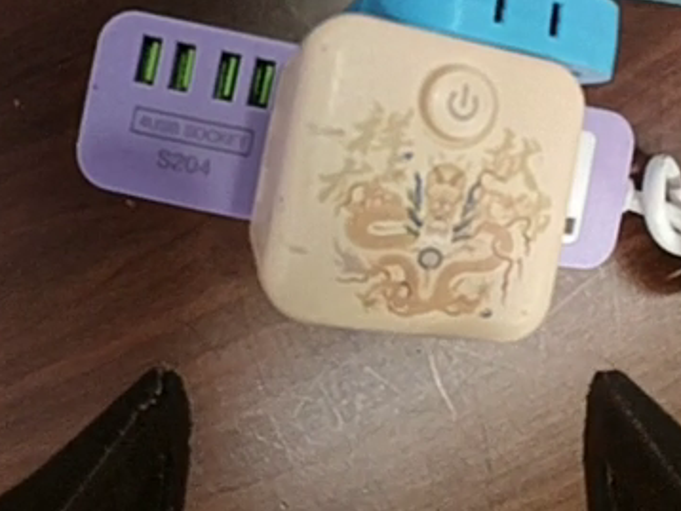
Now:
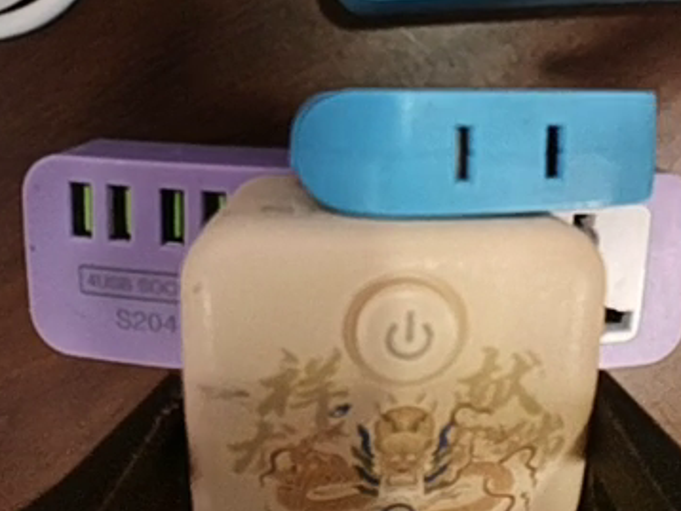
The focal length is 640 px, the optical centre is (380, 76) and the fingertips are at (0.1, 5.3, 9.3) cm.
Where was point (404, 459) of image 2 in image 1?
[442, 207]
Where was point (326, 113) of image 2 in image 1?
out of view
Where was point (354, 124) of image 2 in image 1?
out of view
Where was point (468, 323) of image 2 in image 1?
[499, 107]
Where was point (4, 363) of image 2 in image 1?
[13, 219]
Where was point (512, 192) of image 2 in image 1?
[528, 38]
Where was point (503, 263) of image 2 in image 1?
[522, 75]
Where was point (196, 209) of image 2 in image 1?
[249, 72]
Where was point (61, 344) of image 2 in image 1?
[99, 178]
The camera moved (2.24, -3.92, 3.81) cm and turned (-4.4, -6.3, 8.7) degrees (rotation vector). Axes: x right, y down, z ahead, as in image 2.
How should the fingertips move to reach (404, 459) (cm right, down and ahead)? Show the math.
Same point in image 1: (442, 207)
Lens distortion: too large to triangulate
Depth ≈ 7.2 cm
Right of the camera ≈ 0.3 cm
Down from the camera ≈ 4.9 cm
From the fingertips = (right, down, depth) - fingertips = (0.3, 4.9, 7.2) - (0.1, 5.3, 9.3) = (0.2, -0.4, -2.1) cm
Between the fingers? maybe
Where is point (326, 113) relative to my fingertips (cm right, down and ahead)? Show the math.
Same point in image 1: out of view, so can't triangulate
Depth ≈ 8.3 cm
Right of the camera = (x - centre x) * depth / focal length = (326 - 380) * 8.3 / 640 = -0.7 cm
Down from the camera = (y - centre y) * depth / focal length = (113 - 76) * 8.3 / 640 = 0.5 cm
From the fingertips = (right, down, depth) - fingertips = (-0.7, 0.5, 8.3) - (0.1, 5.3, 9.3) = (-0.8, -4.8, -1.0) cm
Between the fingers? no
